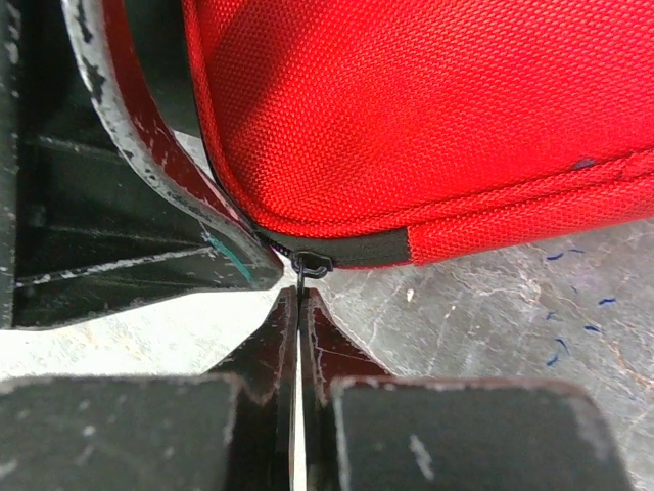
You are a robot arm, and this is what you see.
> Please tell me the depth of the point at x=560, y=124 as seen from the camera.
4.5 inches
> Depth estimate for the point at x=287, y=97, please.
4.8 inches
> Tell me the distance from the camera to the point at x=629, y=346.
7.6 inches
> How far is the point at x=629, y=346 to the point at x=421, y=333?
3.4 inches
